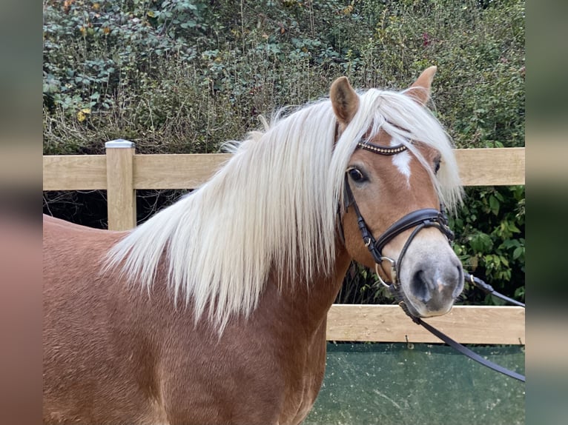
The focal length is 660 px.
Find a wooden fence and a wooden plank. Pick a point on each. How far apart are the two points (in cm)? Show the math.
Wooden fence: at (339, 318), depth ~ 297.7 cm
Wooden plank: at (210, 162), depth ~ 300.8 cm
Difference in the image plane ~ 91.3 cm
Depth difference = 300.8 - 297.7 = 3.1 cm
Straight-line distance = sqrt(difference in the image plane**2 + depth difference**2) = sqrt(91.3**2 + 3.1**2) = 91.4 cm
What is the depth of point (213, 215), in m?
1.923
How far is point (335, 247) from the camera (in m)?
1.870
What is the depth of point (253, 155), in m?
1.920
